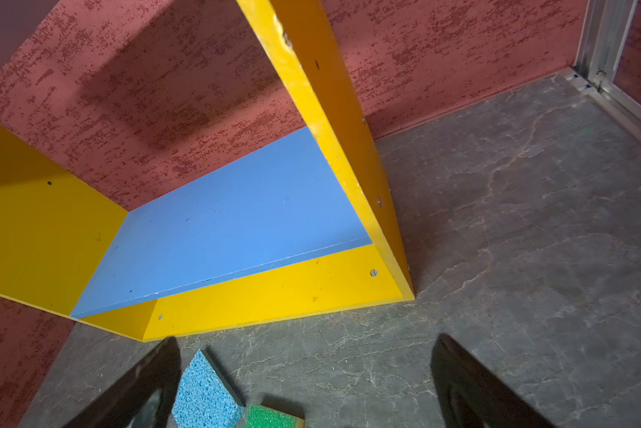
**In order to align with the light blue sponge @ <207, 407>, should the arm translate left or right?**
From what I can see, left.

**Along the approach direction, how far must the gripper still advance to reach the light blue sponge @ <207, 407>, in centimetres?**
14 centimetres from the fingertips.

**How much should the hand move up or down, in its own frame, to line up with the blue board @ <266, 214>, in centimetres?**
In gripper coordinates, the vertical correction needed to align with the blue board @ <266, 214> is 6 centimetres down.

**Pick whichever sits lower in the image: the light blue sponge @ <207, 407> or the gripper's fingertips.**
The light blue sponge @ <207, 407> is lower in the image.

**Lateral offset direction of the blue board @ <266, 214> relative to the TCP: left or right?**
Left, no doubt.

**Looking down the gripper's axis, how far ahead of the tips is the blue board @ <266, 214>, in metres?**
0.21 metres along the approach axis.

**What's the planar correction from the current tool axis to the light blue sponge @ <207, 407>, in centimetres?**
Go 12 centimetres to the left and 30 centimetres down.

